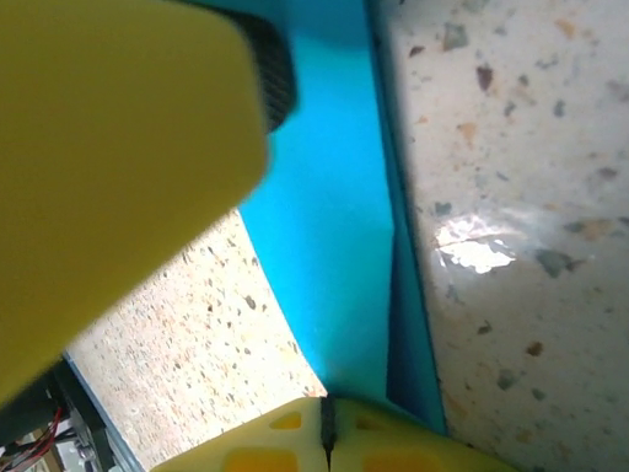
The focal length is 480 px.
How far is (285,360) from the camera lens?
0.105 m

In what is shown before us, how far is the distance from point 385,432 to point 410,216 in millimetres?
34

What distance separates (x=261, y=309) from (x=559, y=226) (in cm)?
7.0

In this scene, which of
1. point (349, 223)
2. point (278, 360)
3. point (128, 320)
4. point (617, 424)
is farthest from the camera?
point (128, 320)

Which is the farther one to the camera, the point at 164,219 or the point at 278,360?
the point at 278,360

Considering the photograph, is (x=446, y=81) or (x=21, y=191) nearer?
(x=21, y=191)

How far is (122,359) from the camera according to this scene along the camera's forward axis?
0.227 m

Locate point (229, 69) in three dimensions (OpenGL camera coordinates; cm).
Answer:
(-0.7, 1.3, -3.9)

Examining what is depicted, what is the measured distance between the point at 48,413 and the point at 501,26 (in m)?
0.446

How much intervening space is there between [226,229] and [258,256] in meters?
0.015

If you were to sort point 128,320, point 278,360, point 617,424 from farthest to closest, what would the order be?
point 128,320, point 278,360, point 617,424

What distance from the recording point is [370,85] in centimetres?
6.1

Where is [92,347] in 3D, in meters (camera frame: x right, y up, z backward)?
(-0.126, -0.063, -0.274)

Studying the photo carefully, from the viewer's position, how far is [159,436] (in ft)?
0.727

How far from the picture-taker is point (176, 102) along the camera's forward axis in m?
0.036

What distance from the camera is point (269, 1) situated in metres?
0.069

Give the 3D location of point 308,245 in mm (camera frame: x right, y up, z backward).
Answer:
(-1, -2, -81)

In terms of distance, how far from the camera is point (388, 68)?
0.198 feet

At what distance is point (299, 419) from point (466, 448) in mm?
27

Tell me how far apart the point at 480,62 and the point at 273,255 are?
53 millimetres

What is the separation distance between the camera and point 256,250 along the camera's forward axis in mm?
96

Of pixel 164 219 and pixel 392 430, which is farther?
pixel 392 430

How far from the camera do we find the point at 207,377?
0.146m
